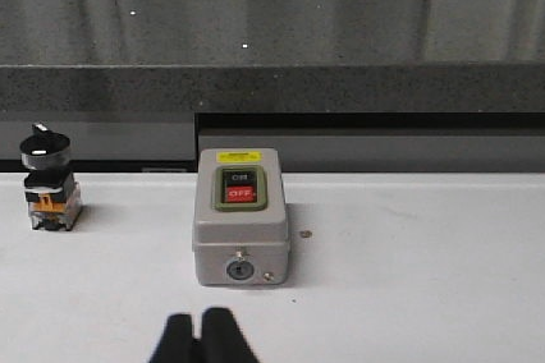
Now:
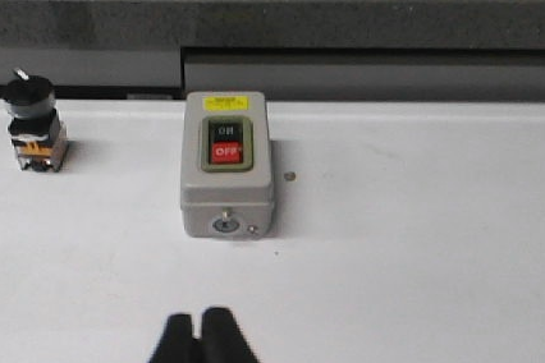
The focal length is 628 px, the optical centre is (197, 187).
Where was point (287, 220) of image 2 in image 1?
[304, 271]
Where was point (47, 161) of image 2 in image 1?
[60, 219]
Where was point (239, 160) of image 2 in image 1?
[253, 200]
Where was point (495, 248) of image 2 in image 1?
[527, 297]
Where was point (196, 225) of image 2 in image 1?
[209, 270]
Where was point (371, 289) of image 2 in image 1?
[397, 334]
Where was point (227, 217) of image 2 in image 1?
[241, 258]
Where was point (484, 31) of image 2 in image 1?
[491, 94]
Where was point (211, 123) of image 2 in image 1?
[225, 171]
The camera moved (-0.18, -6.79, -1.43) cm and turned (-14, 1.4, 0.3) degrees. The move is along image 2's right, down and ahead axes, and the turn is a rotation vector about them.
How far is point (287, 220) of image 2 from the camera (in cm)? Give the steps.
In image 1: (304, 271)
Lens distortion: small
With the camera's turn undone = (304, 271) rotated by (14, -1.4, -0.3) degrees = (288, 116)
Disparity in y = 116 - 220 = -104 px
Pixels from centre = 116 - 187 = -71 px
Depth = (focal length * move down - pixels from centre * move ahead) / disparity = (628 * (-6.79) - (-71) * (-1.43)) / (-104) = (-4264.12 - 101.53) / (-104) = -4365.65 / (-104) = 42.0 cm
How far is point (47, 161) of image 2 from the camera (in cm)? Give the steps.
In image 1: (60, 219)
Lens distortion: small
With the camera's turn undone = (60, 219) rotated by (14, -1.4, -0.3) degrees = (41, 65)
Disparity in y = 65 - 161 = -96 px
Pixels from centre = 65 - 187 = -122 px
Depth = (focal length * move down - pixels from centre * move ahead) / disparity = (628 * (-6.79) - (-122) * (-1.43)) / (-96) = (-4264.12 - 174.46) / (-96) = -4438.58 / (-96) = 46.2 cm
